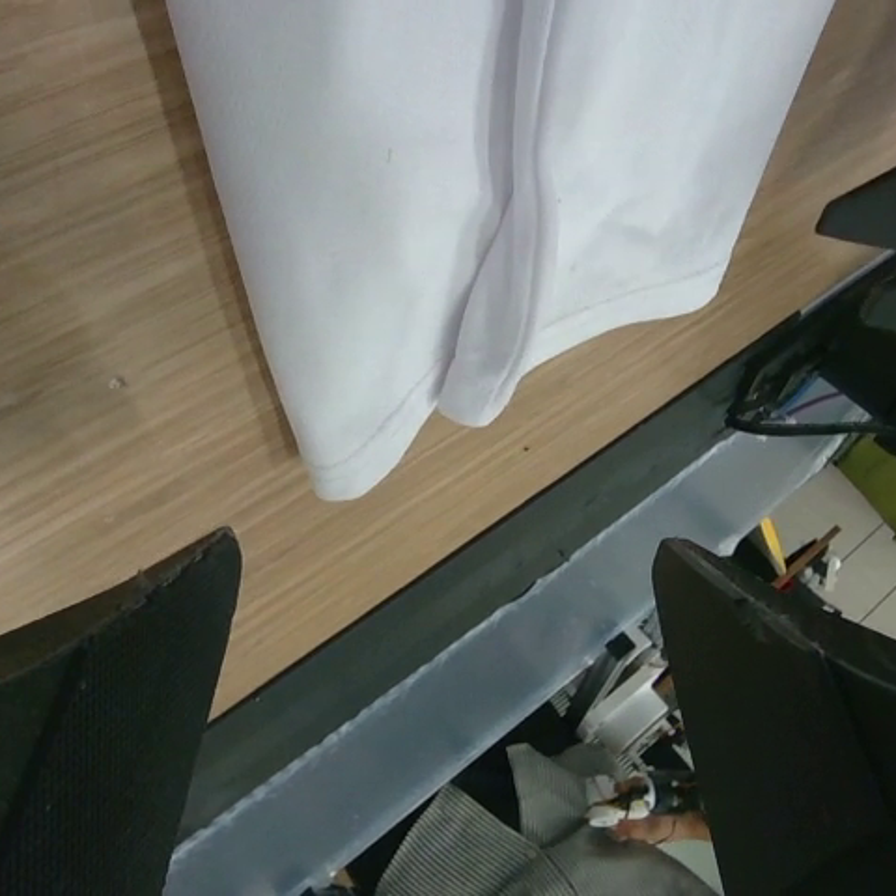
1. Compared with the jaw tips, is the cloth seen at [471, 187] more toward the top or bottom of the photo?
top
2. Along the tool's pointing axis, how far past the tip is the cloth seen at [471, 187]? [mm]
76
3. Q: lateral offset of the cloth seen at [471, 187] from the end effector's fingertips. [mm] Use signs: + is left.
-5
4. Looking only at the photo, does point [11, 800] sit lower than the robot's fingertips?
yes
